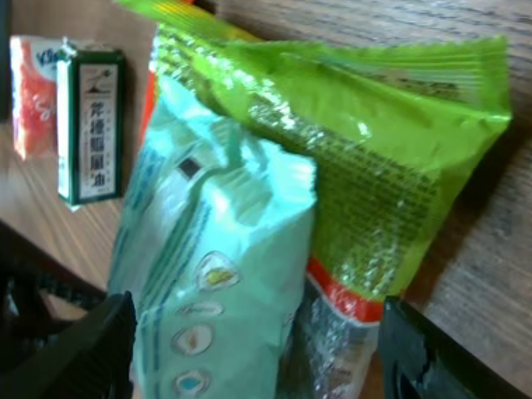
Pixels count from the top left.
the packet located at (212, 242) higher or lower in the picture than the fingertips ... higher
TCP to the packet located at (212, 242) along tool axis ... 2 cm
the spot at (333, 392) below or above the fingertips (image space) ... below
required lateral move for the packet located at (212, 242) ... left
